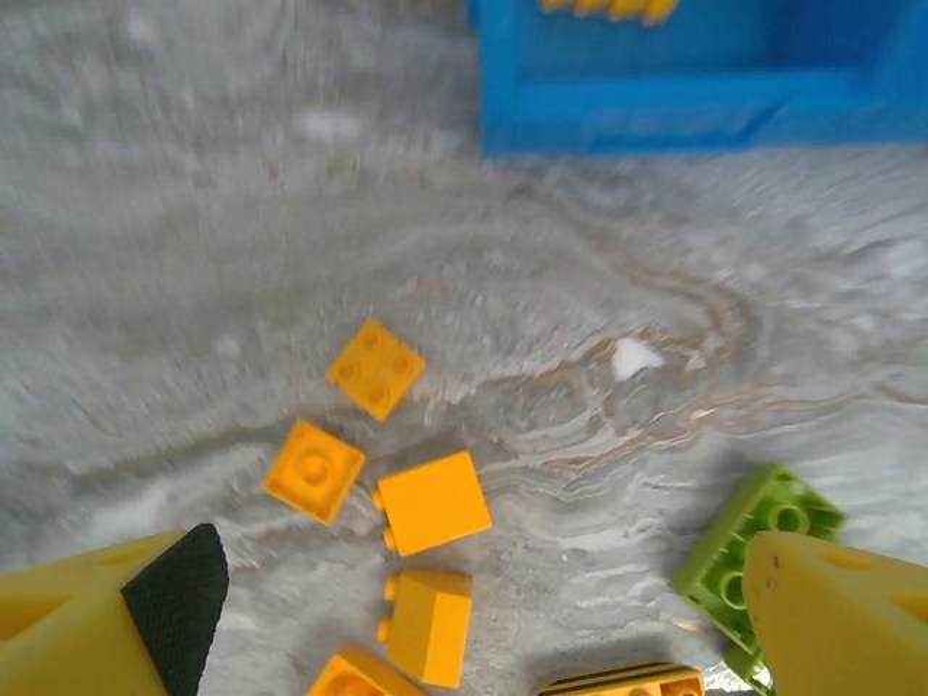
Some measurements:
Which side of the orange lego located at [316, 467] is the midpoint between the green brick located at [775, 500] and the orange lego located at [316, 467], right or left? Answer: right
If this photo were mirrored by mistake, on which side of the green brick located at [775, 500] would the orange lego located at [316, 467] appear, left or right? Answer: right
